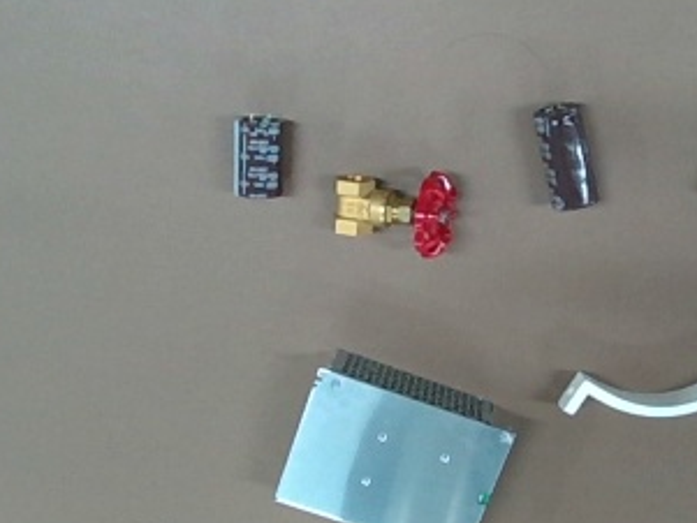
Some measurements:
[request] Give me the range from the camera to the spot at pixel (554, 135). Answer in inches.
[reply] ~20.6 inches
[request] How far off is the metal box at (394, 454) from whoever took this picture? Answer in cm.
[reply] ~57.3 centimetres
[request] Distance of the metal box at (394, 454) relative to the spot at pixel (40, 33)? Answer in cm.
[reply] ~33.7 centimetres
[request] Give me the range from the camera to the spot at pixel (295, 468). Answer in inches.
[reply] ~23.0 inches
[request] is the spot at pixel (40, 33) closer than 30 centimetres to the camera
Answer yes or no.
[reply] No
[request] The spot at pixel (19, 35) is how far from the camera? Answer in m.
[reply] ~0.578 metres
